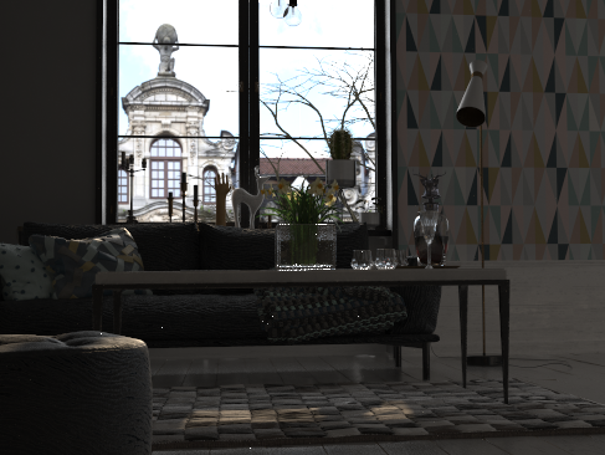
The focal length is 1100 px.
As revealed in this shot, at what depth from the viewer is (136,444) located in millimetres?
2350

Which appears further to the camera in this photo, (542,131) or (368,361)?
(542,131)

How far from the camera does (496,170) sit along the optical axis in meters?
6.94

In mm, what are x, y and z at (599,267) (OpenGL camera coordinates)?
(1915, -262, -6951)

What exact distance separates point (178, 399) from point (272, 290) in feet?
3.35

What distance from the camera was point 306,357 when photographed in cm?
697

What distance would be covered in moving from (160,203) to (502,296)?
34151 mm

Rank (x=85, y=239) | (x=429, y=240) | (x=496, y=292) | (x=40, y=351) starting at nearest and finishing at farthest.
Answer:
1. (x=40, y=351)
2. (x=429, y=240)
3. (x=85, y=239)
4. (x=496, y=292)

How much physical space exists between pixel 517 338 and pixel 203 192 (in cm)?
3123

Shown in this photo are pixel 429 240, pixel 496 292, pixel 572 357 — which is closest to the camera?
pixel 429 240

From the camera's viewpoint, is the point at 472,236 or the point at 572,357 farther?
the point at 472,236

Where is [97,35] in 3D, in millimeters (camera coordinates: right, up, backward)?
(-1228, 1159, -6789)

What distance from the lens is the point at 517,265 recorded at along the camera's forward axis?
6901 millimetres

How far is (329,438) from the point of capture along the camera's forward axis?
3.18m

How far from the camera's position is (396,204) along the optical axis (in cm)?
686

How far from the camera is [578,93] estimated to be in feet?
23.0

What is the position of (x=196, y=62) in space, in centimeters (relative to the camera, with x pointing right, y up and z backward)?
(-355, 560, -3792)

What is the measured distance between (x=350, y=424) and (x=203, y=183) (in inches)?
1361

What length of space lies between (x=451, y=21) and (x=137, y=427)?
5099mm

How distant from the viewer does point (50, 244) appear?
208 inches

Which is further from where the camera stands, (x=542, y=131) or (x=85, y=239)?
(x=542, y=131)

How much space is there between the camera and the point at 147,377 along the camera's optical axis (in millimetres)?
2435

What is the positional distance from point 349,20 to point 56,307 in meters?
34.3
